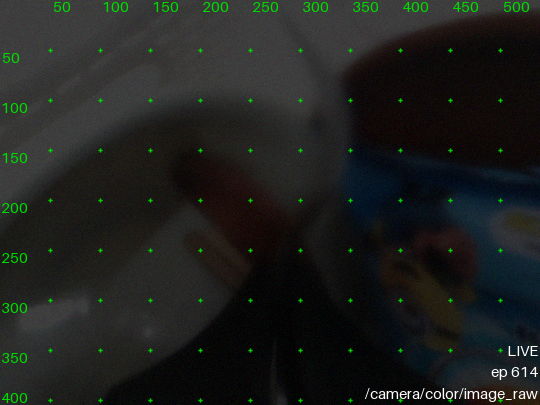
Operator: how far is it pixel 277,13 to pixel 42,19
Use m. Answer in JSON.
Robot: {"estimate_m": 0.100}
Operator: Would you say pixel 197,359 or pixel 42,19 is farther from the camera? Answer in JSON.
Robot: {"estimate": "pixel 42,19"}
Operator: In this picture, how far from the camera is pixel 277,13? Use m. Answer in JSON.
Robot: {"estimate_m": 0.193}
